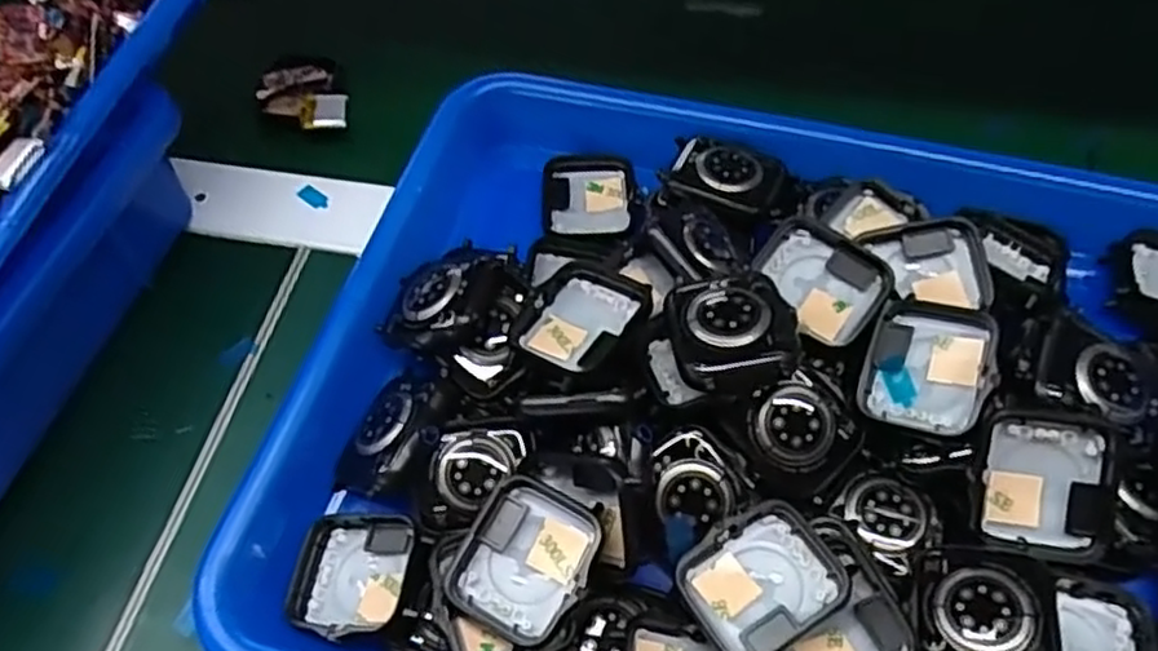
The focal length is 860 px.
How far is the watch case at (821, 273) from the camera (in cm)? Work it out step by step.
Endpoints: (765, 244), (872, 318)
Physical size ≈ 4.3 cm
Apparent size = √((872 − 765)² + (318 − 244)²) = 130 px
Depth = focal length × physical size / apparent size = 860 × 4.3 / 130 = 28.4 cm
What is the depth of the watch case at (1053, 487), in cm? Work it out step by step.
Endpoints: (1044, 411), (1044, 559)
Physical size ≈ 4.3 cm
Apparent size = 559 − 411 = 148 px
Depth = focal length × physical size / apparent size = 860 × 4.3 / 148 = 25.0 cm
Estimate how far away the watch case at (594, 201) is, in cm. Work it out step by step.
Endpoints: (542, 196), (634, 196)
Physical size ≈ 3.7 cm
Apparent size = 634 − 542 = 92 px
Depth = focal length × physical size / apparent size = 860 × 3.7 / 92 = 34.6 cm
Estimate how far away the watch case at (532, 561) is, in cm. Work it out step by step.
Endpoints: (565, 495), (490, 629)
Physical size ≈ 4.4 cm
Apparent size = √((565 − 490)² + (629 − 495)²) = 154 px
Depth = focal length × physical size / apparent size = 860 × 4.4 / 154 = 24.6 cm
